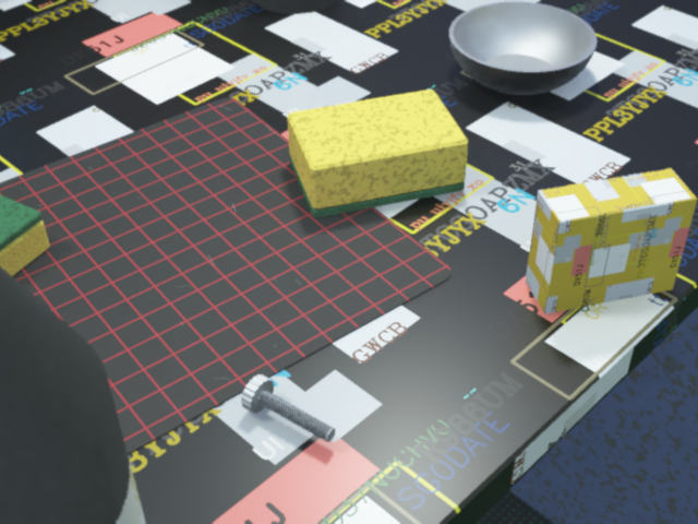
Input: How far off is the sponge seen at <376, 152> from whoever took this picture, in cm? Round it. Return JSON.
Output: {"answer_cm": 61}
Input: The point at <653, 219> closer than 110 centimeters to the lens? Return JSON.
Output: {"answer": true}
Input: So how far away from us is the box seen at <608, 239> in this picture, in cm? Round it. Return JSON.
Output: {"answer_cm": 53}
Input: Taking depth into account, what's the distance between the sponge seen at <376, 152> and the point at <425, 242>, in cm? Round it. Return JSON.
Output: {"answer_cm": 6}
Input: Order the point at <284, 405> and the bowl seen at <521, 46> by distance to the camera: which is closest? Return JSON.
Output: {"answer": "point at <284, 405>"}
